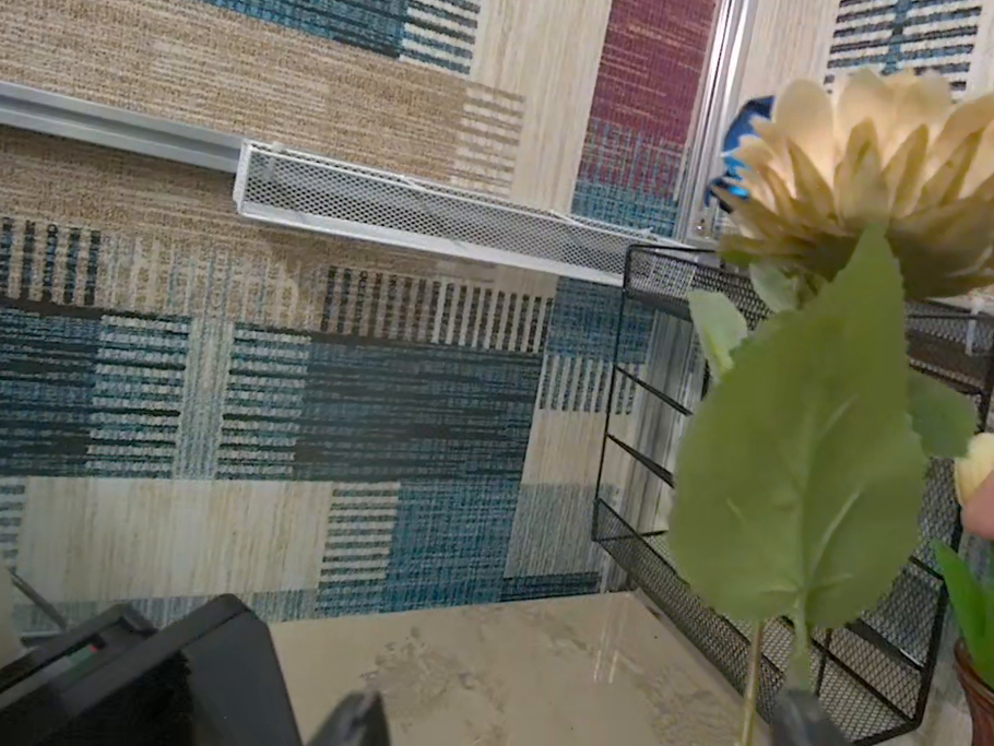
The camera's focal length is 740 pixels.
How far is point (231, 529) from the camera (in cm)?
71.5
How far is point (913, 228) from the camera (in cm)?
18.2
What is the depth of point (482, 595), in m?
0.863
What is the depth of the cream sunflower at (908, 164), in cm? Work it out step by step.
True span ≈ 5.4 cm
Opposite edges: (897, 73), (926, 298)
Span in the image = √((926 - 897)² + (298 - 73)²) = 227 px
Distance from the camera = focal length × true span / span in the image = 740 × 5.4 / 227 = 17.6 cm
